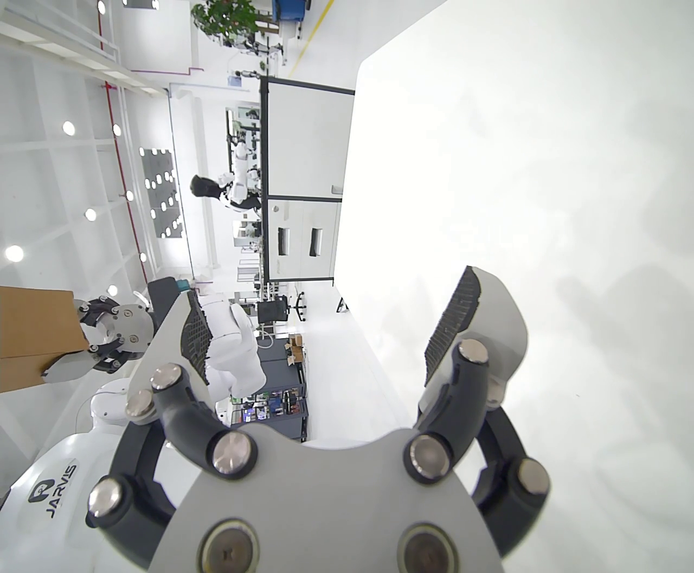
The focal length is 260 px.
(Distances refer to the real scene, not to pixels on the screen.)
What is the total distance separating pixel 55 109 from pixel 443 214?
20.819 ft

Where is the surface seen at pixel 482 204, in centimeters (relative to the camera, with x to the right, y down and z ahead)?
(16.5, -8.4, 27.8)

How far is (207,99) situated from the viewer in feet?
18.305

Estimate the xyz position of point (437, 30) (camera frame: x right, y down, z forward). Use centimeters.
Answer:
(14.3, -34.0, 32.7)

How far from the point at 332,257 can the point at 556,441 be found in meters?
0.943

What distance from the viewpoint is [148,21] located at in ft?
15.310

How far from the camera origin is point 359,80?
1.950 feet

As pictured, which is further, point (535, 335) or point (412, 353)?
point (412, 353)

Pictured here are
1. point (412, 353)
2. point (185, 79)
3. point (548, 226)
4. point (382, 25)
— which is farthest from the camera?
point (185, 79)

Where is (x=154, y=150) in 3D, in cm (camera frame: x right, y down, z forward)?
(-400.1, -292.8, 570.5)

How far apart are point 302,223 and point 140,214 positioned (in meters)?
6.680

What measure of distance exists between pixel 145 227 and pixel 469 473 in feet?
24.354

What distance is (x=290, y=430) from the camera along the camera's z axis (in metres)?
4.644

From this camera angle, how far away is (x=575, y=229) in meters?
0.189

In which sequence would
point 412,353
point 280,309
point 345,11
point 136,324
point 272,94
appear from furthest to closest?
point 280,309 → point 345,11 → point 272,94 → point 412,353 → point 136,324

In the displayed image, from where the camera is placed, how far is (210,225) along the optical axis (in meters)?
6.094

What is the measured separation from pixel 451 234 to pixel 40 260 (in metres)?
6.020

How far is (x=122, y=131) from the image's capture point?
209.80 inches

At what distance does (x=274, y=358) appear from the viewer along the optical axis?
5.019 meters

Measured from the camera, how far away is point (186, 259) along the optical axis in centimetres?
639.9

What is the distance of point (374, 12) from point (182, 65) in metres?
5.391

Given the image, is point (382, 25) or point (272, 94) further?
point (382, 25)

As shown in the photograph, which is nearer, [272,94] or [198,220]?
[272,94]
